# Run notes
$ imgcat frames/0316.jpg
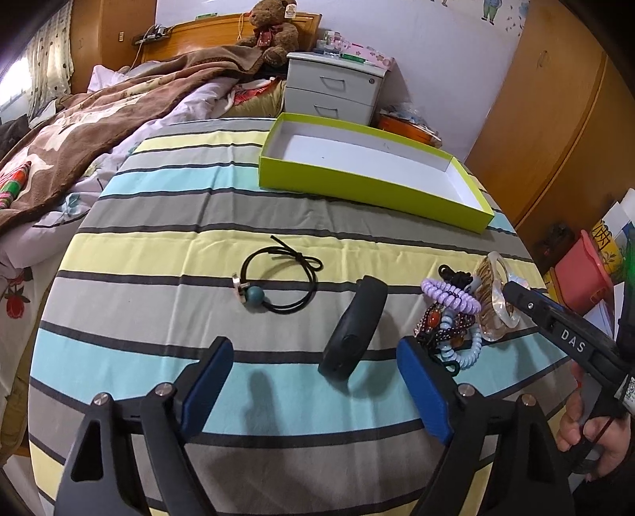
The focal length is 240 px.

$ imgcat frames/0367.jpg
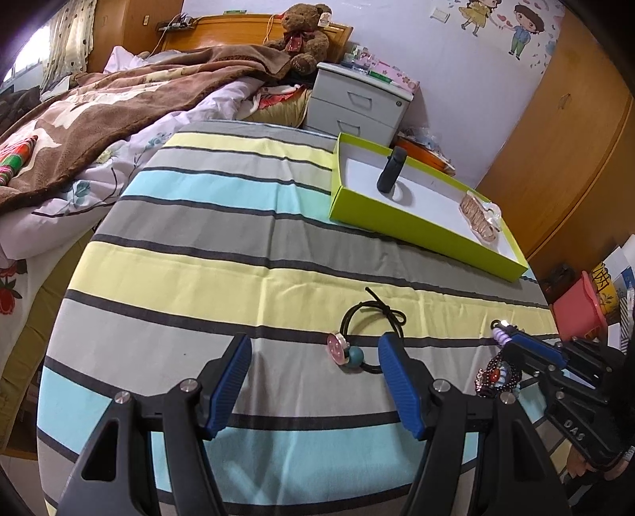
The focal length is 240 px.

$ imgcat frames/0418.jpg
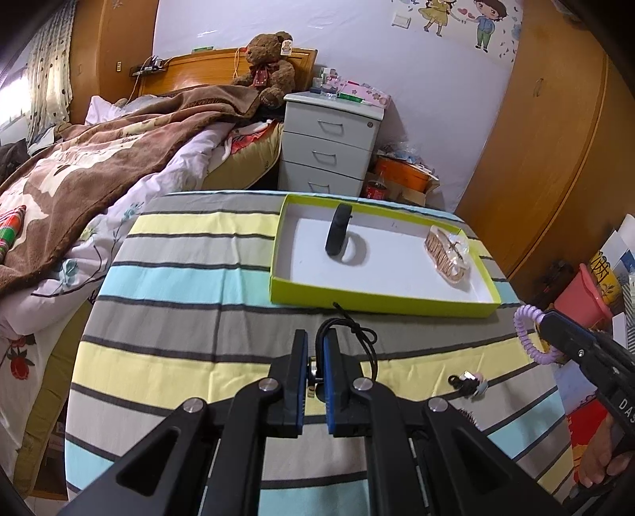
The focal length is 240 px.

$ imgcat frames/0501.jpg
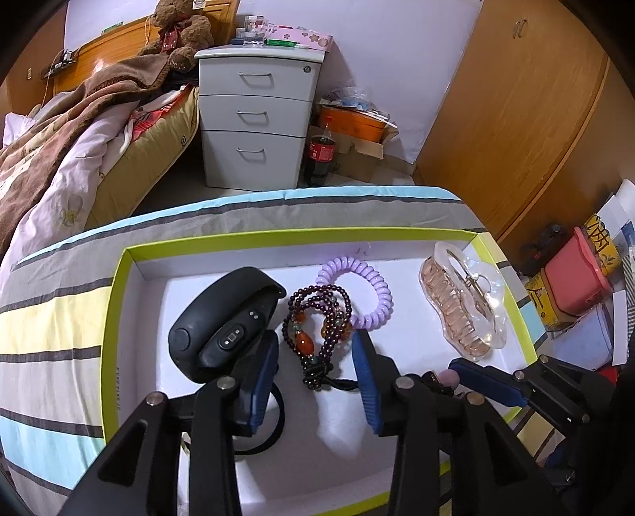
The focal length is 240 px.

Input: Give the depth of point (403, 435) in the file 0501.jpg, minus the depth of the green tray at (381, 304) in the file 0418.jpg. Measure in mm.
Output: -170 mm
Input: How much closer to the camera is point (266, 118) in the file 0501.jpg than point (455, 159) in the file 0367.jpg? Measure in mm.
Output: 487 mm
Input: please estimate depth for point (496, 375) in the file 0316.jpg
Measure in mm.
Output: 151 mm
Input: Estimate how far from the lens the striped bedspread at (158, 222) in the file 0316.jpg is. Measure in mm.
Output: 182 mm
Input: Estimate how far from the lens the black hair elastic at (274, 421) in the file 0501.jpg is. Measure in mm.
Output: 109 mm
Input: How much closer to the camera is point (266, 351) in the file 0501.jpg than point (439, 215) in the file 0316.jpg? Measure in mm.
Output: 148 mm
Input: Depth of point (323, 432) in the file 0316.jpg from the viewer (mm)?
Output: 118 mm
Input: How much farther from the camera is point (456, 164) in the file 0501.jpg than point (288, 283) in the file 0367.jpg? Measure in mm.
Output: 633 mm
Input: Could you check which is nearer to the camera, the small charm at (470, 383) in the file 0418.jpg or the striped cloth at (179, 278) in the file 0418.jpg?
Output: The small charm
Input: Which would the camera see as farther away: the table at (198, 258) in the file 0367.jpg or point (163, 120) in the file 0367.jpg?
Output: Point (163, 120) in the file 0367.jpg
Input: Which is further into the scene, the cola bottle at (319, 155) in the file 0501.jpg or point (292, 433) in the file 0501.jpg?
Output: The cola bottle at (319, 155) in the file 0501.jpg
